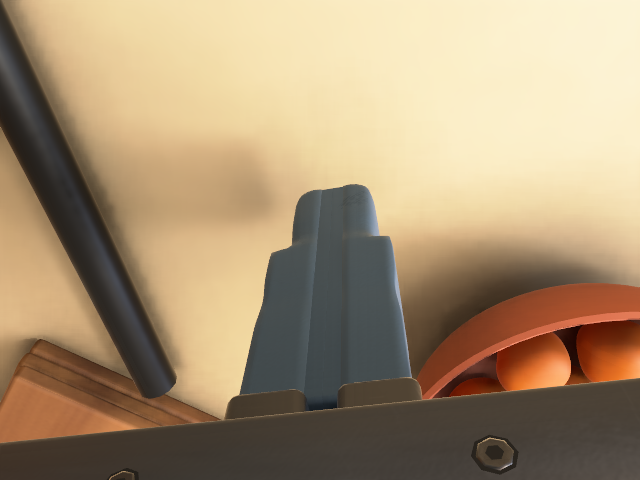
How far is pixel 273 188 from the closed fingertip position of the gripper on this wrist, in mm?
39

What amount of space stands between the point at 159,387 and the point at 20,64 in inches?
4.96

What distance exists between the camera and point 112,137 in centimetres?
17.5

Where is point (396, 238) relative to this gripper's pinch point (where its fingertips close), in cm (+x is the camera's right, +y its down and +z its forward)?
(2.1, 0.2, 3.7)

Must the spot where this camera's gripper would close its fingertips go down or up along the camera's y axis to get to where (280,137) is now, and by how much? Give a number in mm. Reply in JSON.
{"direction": "up", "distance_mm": 30}

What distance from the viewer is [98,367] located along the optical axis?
226 millimetres

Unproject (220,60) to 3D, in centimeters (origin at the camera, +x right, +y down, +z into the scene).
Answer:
(-3.0, -5.4, 16.1)

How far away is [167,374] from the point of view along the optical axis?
215 millimetres

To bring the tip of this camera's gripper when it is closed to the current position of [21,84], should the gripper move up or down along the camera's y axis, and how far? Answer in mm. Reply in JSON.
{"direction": "up", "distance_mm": 42}

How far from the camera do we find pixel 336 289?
106mm

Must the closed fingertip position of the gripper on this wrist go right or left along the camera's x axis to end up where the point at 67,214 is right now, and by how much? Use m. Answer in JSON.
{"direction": "left", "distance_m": 0.087}

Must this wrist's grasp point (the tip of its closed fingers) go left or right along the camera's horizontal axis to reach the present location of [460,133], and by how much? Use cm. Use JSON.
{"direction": "right", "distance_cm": 3.8}

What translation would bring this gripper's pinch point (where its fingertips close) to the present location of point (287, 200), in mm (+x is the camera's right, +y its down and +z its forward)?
(-17, -11, 31)

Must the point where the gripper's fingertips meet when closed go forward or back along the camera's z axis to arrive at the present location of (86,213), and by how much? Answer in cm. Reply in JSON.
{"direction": "forward", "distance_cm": 2.3}

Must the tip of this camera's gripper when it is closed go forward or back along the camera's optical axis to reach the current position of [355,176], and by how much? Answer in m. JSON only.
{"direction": "forward", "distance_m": 0.025}

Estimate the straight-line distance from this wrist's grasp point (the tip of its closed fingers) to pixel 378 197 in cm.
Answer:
3.4

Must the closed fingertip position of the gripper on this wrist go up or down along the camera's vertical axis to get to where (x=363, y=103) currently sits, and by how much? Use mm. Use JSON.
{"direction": "up", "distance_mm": 39}

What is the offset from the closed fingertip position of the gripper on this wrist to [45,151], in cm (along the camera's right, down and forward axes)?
(-8.9, -2.4, 1.0)
